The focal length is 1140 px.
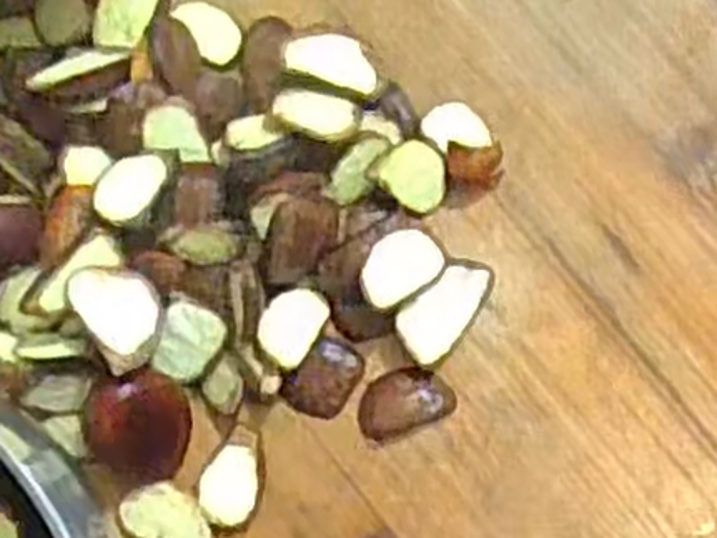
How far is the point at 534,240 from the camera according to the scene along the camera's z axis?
28.8 centimetres

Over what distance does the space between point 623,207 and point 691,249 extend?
0.020m

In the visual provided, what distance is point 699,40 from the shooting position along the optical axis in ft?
0.921

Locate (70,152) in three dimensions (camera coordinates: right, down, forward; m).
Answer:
(-0.072, -0.030, 0.291)

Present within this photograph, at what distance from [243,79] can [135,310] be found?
66 mm

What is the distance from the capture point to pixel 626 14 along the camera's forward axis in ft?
0.932

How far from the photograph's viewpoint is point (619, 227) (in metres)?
0.283

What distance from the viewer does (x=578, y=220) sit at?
285mm

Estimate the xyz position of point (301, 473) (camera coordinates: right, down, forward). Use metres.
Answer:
(-0.014, 0.053, 0.298)

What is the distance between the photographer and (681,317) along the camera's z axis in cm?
28.1

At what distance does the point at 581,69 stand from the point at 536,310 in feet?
0.206

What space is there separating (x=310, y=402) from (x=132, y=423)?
0.146 ft

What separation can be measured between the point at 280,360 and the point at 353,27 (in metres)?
0.088

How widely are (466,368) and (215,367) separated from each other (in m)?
0.064

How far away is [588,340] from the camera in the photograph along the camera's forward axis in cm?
28.6

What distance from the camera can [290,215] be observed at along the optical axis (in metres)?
0.274

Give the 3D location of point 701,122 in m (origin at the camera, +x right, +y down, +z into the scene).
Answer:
(0.087, -0.037, 0.281)

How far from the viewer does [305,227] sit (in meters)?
0.277
